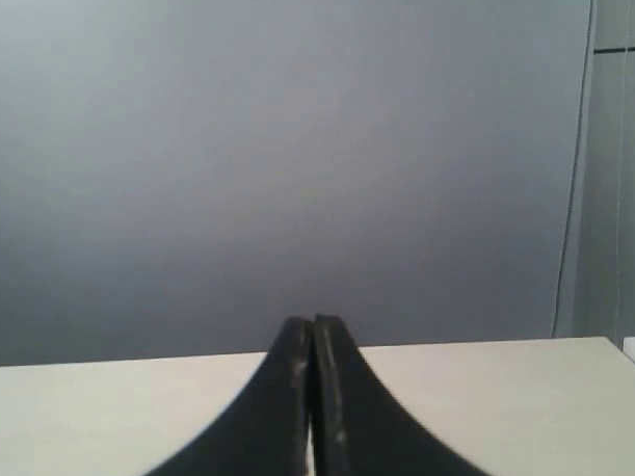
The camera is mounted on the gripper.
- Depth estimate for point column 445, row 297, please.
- 97.7 cm
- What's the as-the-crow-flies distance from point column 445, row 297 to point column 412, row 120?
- 34.5 cm
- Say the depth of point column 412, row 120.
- 85.1 cm
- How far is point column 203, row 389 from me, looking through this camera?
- 69.6 cm
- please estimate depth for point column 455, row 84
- 83.4 cm
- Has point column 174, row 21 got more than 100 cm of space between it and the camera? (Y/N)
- N
